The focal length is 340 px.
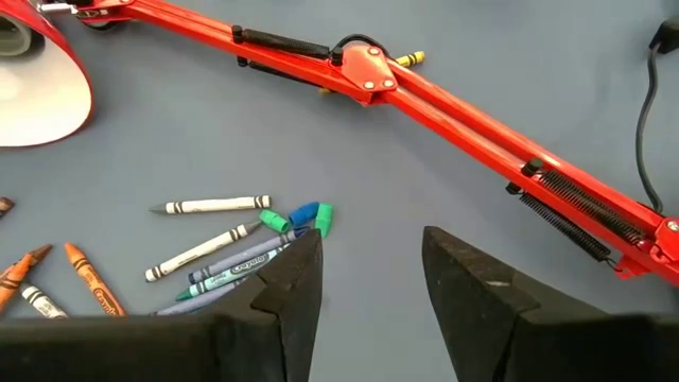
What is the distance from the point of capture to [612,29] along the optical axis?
294 mm

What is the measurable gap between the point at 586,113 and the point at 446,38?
12.8 cm

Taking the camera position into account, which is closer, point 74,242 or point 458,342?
point 458,342

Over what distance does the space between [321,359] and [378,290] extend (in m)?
0.060

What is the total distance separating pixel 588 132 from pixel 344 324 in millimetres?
240

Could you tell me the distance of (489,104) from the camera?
0.278m

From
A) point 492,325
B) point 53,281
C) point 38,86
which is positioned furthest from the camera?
point 38,86

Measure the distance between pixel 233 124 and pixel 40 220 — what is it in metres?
0.163

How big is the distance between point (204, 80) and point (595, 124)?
320 millimetres

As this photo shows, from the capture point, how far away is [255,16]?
0.304 metres

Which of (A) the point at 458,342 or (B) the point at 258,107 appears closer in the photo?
(A) the point at 458,342

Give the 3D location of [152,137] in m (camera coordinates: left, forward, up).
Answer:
(0.148, 0.277, 0.042)

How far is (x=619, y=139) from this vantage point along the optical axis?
26.9cm

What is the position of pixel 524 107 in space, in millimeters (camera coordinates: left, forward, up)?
(-152, 277, 65)

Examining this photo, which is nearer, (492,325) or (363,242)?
(492,325)

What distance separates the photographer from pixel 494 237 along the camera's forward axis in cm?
25.2

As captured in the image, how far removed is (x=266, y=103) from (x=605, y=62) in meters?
0.284

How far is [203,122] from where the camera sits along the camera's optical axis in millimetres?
280

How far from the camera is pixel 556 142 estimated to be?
0.269 m

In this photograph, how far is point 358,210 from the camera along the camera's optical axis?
0.259 m

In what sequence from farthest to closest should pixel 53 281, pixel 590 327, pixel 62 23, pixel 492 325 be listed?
pixel 62 23 → pixel 53 281 → pixel 492 325 → pixel 590 327

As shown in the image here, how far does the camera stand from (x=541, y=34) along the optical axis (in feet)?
0.965

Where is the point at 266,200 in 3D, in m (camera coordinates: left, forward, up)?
(0.051, 0.256, -0.008)
